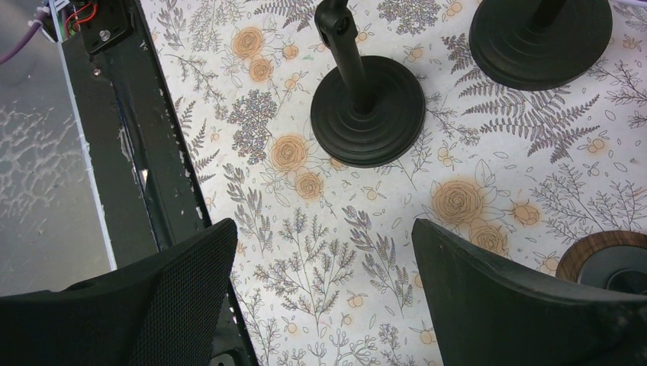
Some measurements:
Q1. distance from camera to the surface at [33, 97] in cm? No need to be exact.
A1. about 45 centimetres

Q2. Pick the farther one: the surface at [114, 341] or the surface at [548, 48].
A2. the surface at [548, 48]

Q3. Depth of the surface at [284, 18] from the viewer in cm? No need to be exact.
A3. about 38 centimetres

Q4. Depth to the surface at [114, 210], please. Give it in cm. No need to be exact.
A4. about 39 centimetres

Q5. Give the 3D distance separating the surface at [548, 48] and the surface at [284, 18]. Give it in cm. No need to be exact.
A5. about 27 centimetres

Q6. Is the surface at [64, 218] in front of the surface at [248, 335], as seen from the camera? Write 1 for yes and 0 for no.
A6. 0

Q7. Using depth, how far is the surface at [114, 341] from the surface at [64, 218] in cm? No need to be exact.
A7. about 44 centimetres

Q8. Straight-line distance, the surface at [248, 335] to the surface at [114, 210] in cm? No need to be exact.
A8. about 22 centimetres

